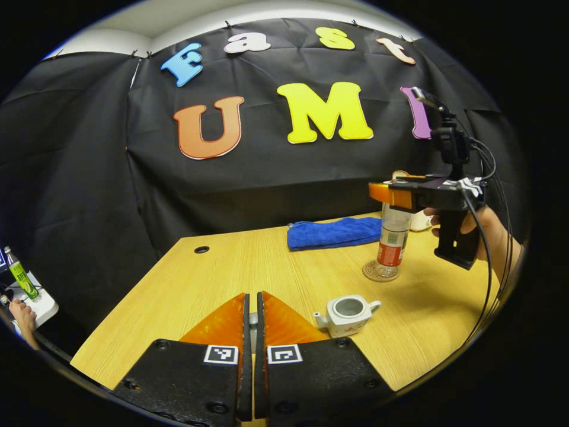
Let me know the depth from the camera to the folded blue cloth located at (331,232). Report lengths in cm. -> 56.3 cm
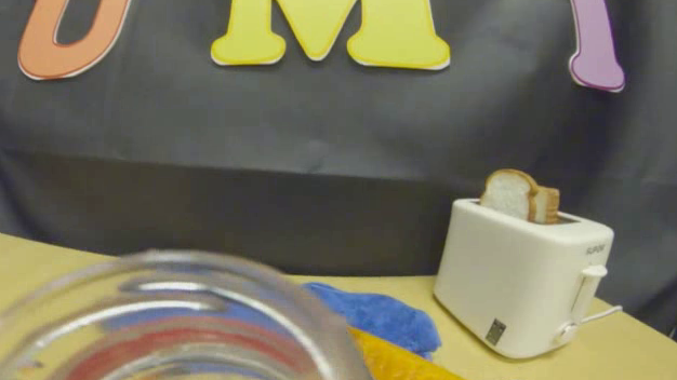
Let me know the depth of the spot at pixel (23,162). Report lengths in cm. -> 44.4 cm
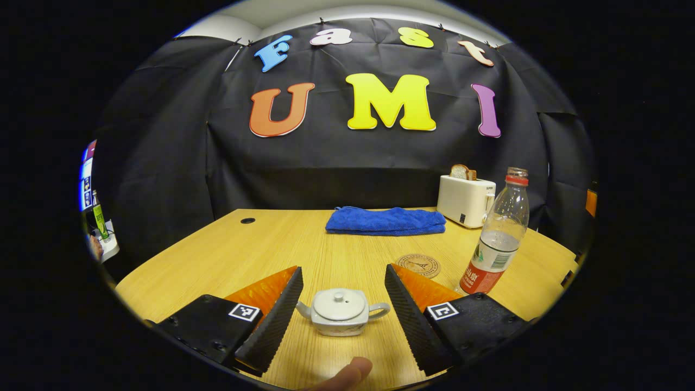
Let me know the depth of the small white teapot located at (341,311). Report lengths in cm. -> 12.8 cm
